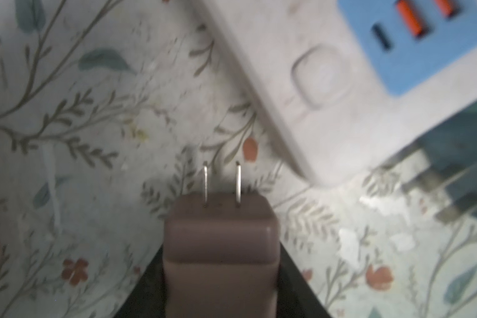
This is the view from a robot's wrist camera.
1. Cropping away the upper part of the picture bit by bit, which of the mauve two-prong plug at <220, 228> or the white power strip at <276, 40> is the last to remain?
The mauve two-prong plug.
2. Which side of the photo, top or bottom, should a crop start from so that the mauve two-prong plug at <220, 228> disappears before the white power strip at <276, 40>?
Bottom.
